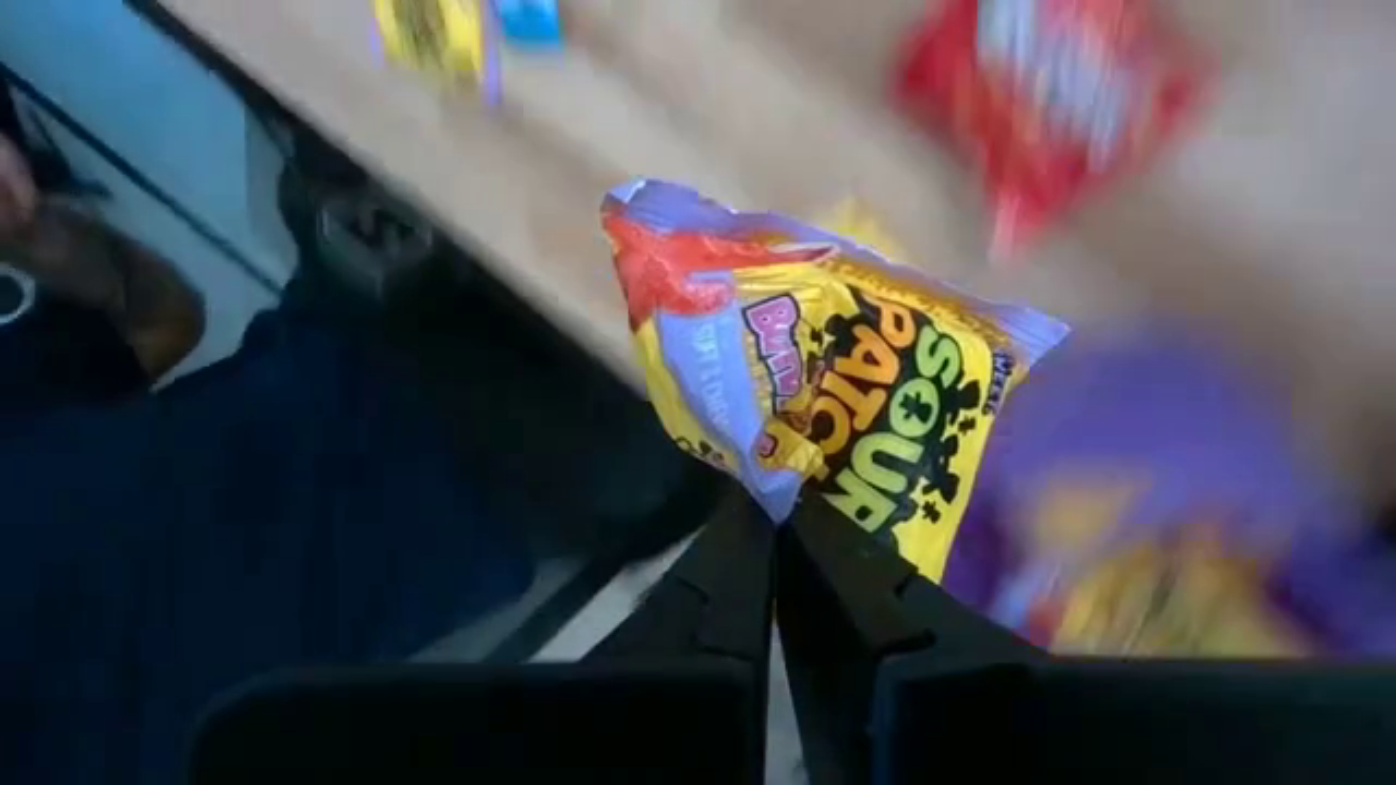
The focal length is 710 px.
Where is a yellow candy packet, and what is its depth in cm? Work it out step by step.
Pixel: (836, 369)
Edge pixels: (628, 307), (985, 447)
Apparent size = sqrt((985 - 628)^2 + (447 - 307)^2) = 383 px
Real size ≈ 5.8 cm
Distance from the camera = focal length * real size / apparent size = 710 * 5.8 / 383 = 10.8 cm
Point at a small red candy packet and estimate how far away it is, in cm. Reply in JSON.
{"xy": [1054, 83], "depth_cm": 22.1}
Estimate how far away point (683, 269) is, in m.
0.10
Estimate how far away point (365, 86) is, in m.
0.39
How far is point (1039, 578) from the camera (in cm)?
29.8
